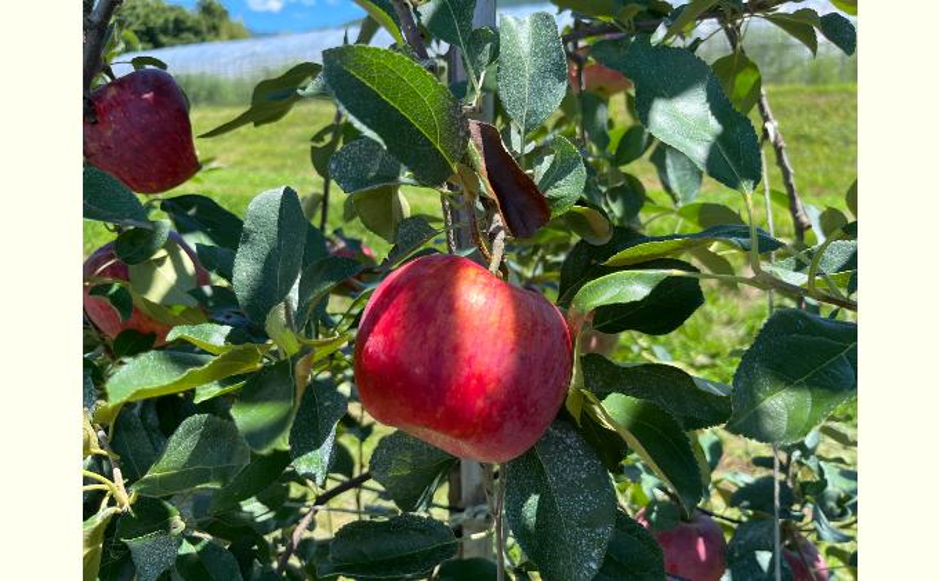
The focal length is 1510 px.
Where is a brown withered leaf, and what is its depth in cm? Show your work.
Location: (508, 182)
Opposite edges: (472, 120), (535, 232)
Size in pixels = sqrt((535 - 472)^2 + (232 - 120)^2) = 129 px
Real size: about 5.1 cm
Distance from the camera = focal length * real size / size in pixels = 1510 * 5.1 / 129 = 59.7 cm
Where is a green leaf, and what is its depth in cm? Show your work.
Location: (689, 243)
Opposite edges: (604, 262), (780, 242)
Size in pixels = sqrt((780 - 604)^2 + (262 - 242)^2) = 177 px
Real size: about 7.4 cm
Distance from the camera = focal length * real size / size in pixels = 1510 * 7.4 / 177 = 63.1 cm
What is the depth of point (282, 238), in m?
0.675
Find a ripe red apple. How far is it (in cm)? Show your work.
Location: (463, 359)
Opposite edges: (363, 312), (559, 406)
Size in pixels = sqrt((559 - 363)^2 + (406 - 312)^2) = 217 px
Real size: about 8.6 cm
Distance from the camera = focal length * real size / size in pixels = 1510 * 8.6 / 217 = 59.8 cm
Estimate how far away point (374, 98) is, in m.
0.571
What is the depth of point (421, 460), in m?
0.744
